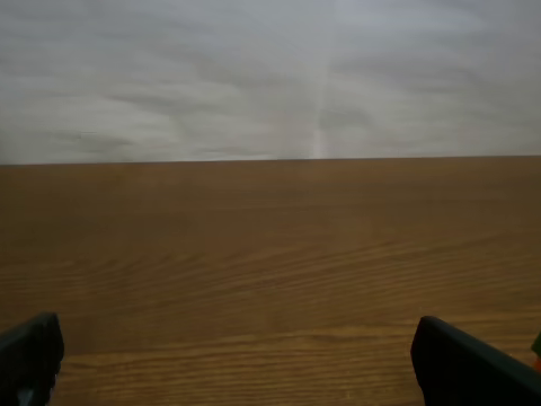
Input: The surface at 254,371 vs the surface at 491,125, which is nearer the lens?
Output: the surface at 254,371
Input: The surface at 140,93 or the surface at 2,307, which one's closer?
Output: the surface at 2,307
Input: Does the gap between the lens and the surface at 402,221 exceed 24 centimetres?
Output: yes
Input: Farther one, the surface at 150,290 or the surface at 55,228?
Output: the surface at 55,228
